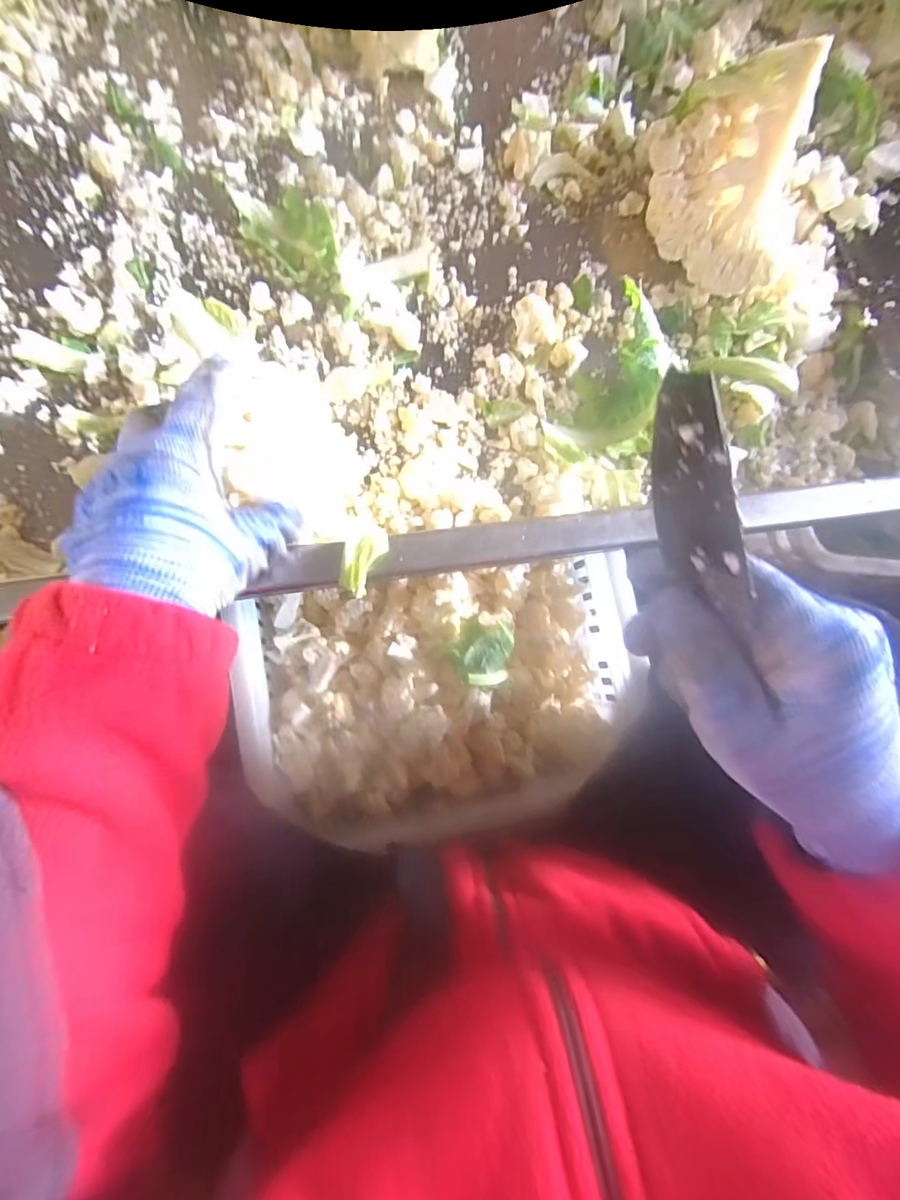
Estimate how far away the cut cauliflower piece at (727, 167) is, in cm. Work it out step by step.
Edges: (772, 48), (723, 297)
Actual size ≈ 15.9 cm
Size in the image = √((772 - 723)² + (297 - 48)²) = 254 px
Focal length ≈ 530 px
Distance = focal length × actual size / size in the image = 530 × 15.9 / 254 = 33.2 cm
